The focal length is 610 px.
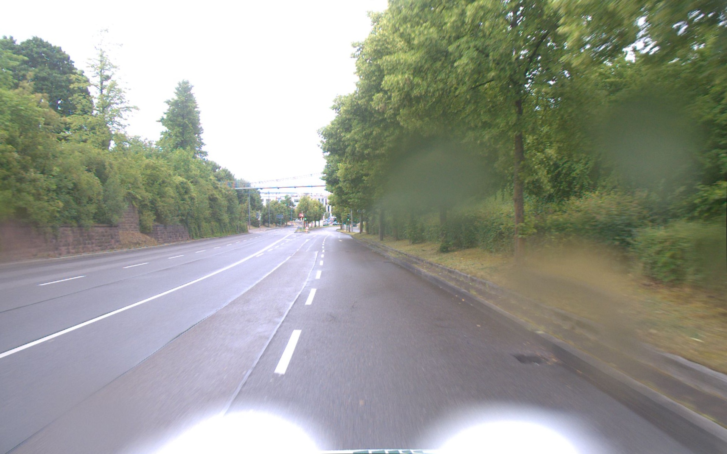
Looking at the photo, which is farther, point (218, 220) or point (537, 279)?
point (218, 220)

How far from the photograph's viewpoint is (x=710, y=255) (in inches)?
326

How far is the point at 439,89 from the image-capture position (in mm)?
13260

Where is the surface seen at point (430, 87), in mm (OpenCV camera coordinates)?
(1330, -2812, 13237)

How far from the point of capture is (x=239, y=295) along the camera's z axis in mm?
13410

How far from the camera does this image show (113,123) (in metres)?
36.1

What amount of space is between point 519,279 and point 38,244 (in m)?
18.5

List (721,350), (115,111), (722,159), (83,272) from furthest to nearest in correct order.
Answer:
(115,111) → (83,272) → (722,159) → (721,350)

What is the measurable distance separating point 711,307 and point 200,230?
5296cm

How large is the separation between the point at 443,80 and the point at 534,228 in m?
3.93

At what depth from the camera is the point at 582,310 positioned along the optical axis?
8440 millimetres

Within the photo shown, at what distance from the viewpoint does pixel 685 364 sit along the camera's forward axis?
18.3ft

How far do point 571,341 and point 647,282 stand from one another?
293 cm

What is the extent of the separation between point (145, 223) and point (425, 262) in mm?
24234

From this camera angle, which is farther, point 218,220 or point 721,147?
point 218,220

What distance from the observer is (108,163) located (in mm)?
31627

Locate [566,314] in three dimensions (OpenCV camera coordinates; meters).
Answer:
(2.76, 1.21, 8.55)

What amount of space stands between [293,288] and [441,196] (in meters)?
8.79

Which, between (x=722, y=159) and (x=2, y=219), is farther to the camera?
(x=2, y=219)

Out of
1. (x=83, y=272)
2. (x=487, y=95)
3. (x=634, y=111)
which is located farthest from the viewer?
(x=83, y=272)

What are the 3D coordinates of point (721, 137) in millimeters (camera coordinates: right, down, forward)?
(8049, -1865, 13957)

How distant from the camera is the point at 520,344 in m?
8.01

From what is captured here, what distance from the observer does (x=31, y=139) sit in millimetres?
24924
